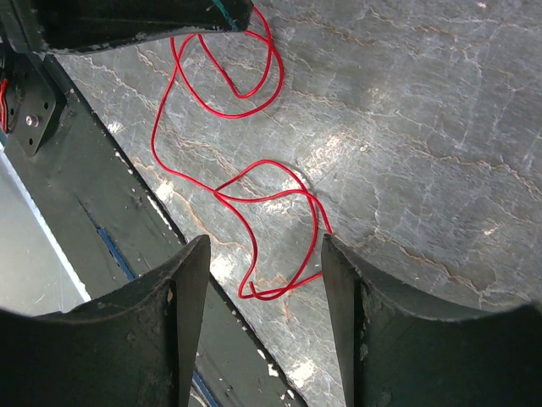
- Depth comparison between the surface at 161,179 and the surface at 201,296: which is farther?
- the surface at 161,179
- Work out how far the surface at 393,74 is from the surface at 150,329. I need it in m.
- about 0.145 m
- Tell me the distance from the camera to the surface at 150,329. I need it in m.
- about 0.073 m
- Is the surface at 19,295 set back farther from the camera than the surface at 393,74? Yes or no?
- yes
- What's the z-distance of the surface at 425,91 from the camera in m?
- about 0.147 m
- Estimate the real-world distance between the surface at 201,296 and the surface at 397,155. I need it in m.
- about 0.108 m
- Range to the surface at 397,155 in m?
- about 0.155 m
